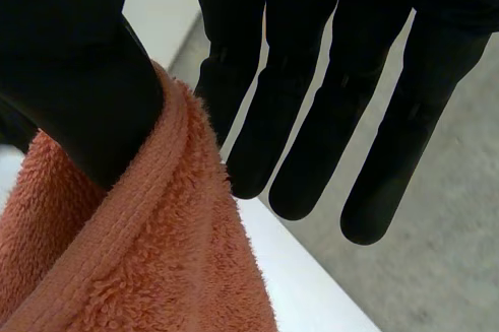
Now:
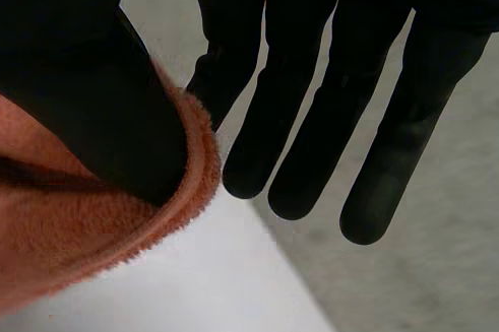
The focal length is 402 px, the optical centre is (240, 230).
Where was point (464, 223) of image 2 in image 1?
out of view
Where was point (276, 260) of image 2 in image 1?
out of view
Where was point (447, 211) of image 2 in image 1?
out of view
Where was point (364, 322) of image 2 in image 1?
out of view
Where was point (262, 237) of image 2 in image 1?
[364, 329]
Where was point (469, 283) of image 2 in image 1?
out of view
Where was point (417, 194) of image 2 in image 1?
out of view
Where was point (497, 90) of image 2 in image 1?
out of view
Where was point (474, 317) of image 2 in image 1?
out of view
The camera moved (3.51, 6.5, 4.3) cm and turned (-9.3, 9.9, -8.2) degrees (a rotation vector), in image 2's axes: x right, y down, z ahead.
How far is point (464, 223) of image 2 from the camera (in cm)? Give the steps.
In image 1: out of view, so can't triangulate
Depth by eye ≈ 59.9 cm
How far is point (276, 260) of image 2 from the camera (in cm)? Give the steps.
In image 1: out of view, so can't triangulate
Depth by eye ≈ 68.8 cm
